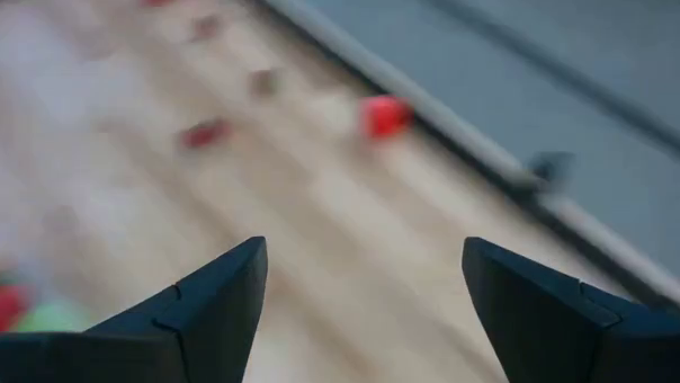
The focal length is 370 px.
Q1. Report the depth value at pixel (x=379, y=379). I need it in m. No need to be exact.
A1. It's 0.33 m away.

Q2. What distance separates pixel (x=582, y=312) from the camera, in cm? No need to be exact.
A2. Around 6 cm.

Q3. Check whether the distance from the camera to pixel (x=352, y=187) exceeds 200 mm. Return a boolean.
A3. True

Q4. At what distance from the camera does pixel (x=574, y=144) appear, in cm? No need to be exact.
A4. Estimated at 134 cm.

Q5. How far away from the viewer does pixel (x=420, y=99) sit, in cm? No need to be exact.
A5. Looks like 42 cm.

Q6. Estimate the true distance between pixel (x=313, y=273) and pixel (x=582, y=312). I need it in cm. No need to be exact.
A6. roughly 31 cm

